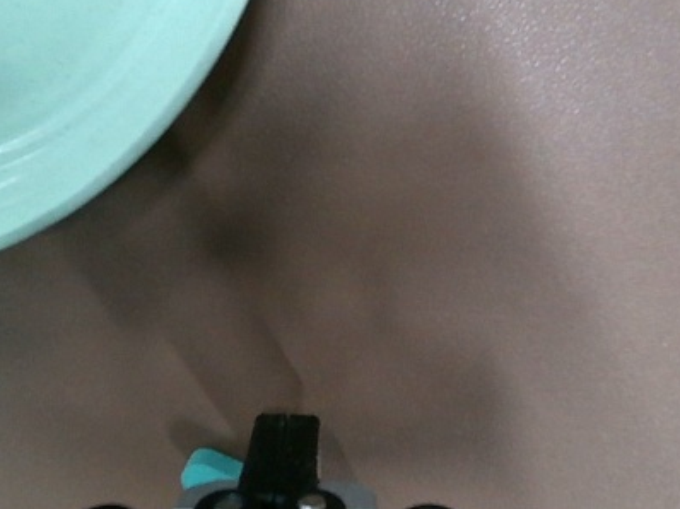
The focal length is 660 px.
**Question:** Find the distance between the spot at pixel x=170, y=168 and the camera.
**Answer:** 6.0 inches, roughly.

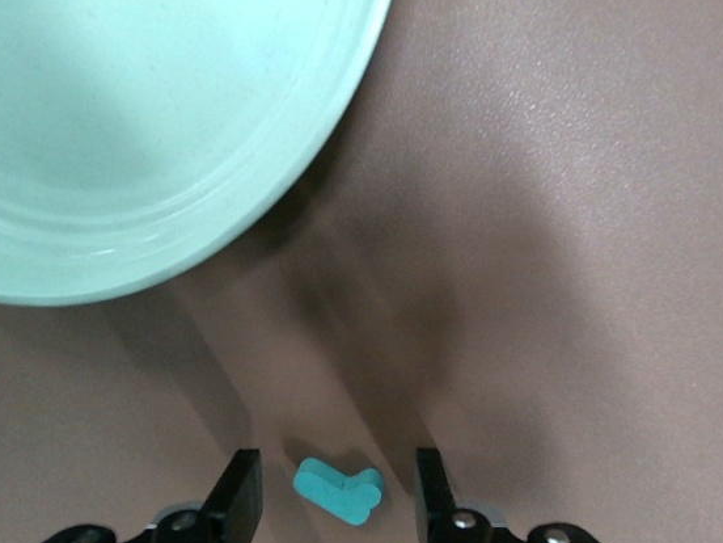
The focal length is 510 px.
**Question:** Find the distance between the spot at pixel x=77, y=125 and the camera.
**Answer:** 5.7 inches, roughly.

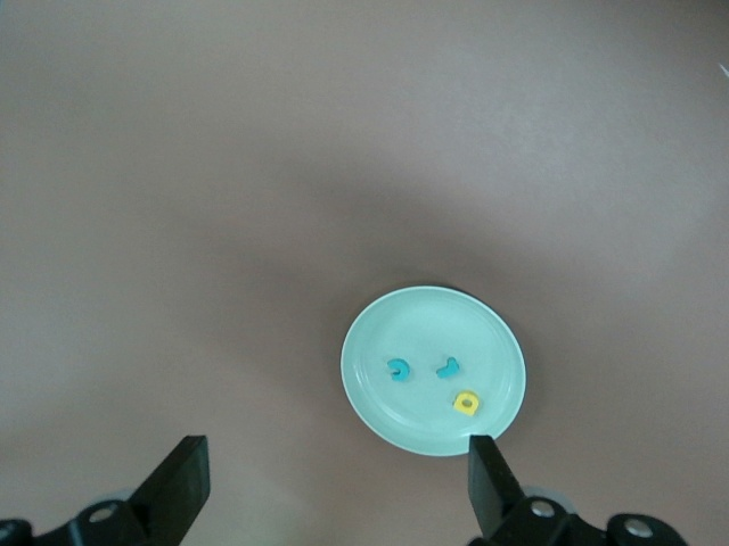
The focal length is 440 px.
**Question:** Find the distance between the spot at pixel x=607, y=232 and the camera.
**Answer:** 16.5 inches, roughly.

